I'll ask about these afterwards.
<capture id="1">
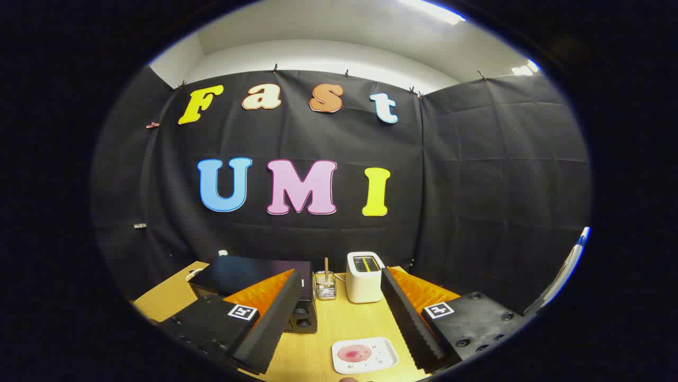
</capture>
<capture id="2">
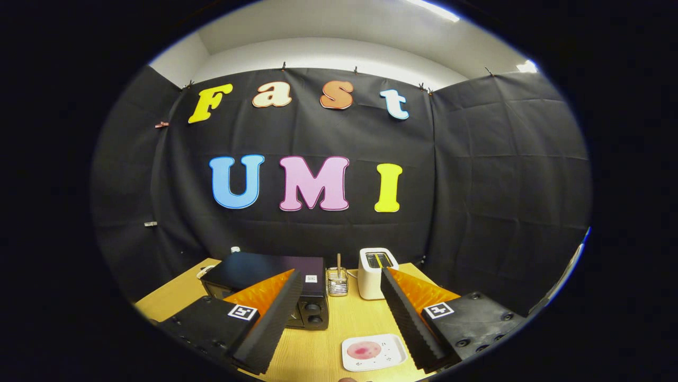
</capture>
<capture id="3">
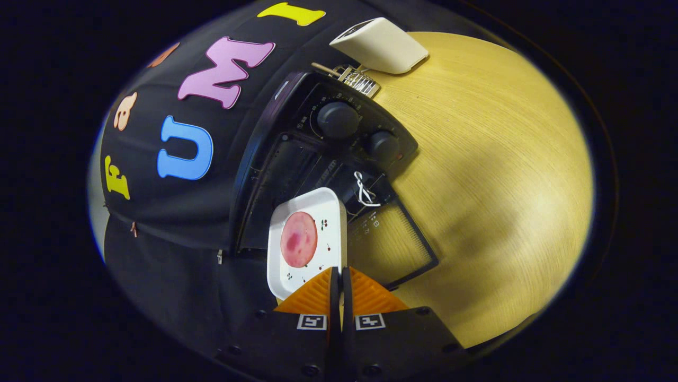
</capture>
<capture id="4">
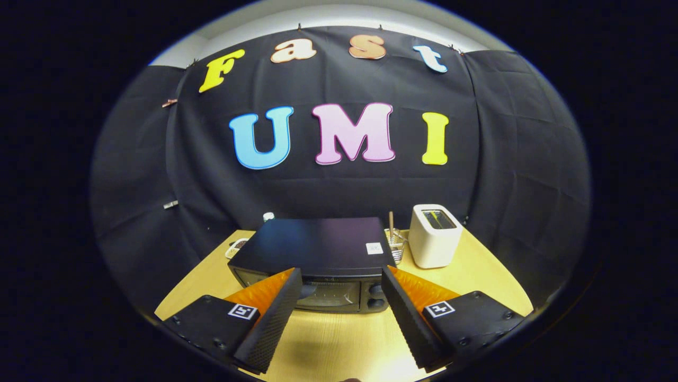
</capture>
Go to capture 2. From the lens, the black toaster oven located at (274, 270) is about 425 millimetres away.
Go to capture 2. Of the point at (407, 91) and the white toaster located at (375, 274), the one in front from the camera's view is the white toaster located at (375, 274).
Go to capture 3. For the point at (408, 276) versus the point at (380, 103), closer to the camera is the point at (408, 276).
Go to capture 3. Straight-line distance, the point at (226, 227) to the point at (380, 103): 1090 millimetres.
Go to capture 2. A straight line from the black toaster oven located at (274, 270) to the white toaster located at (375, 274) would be 313 millimetres long.
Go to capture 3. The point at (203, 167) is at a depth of 614 millimetres.
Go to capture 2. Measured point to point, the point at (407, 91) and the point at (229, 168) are 1377 millimetres apart.
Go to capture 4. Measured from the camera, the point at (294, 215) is 917 millimetres away.
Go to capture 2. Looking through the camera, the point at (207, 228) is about 778 millimetres away.
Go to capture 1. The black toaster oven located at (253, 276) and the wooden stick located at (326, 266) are 342 millimetres apart.
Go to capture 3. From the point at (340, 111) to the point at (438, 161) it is 159 millimetres.
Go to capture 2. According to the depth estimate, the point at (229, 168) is 808 millimetres from the camera.
